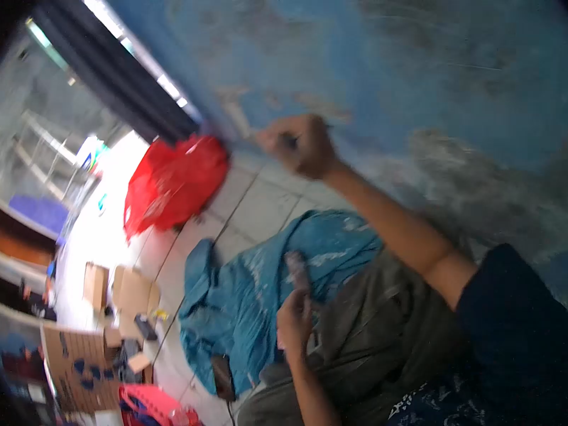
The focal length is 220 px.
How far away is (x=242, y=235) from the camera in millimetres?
710

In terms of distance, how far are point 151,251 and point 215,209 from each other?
1.301 ft

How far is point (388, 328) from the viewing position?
319 millimetres

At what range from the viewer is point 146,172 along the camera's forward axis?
2.841ft

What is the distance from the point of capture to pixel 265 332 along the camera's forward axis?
1.722 feet

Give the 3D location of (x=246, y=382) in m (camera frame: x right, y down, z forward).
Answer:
(-0.121, 0.502, 0.501)

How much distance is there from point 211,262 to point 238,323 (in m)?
0.22

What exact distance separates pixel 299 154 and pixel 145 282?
3.116 feet

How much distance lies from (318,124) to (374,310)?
0.32 m

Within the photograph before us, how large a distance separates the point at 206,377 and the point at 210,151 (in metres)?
0.83

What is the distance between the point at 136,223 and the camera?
85.5 centimetres

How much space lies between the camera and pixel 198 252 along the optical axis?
73.4 centimetres

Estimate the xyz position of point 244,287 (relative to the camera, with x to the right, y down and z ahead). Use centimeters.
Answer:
(-11.8, 21.5, 60.2)

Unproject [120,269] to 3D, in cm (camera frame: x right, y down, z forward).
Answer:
(-87.4, 29.1, 89.1)

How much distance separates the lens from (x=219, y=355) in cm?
55.2

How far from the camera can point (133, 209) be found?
885 millimetres

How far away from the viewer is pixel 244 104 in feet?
1.77

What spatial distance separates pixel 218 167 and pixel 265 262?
16.71 inches
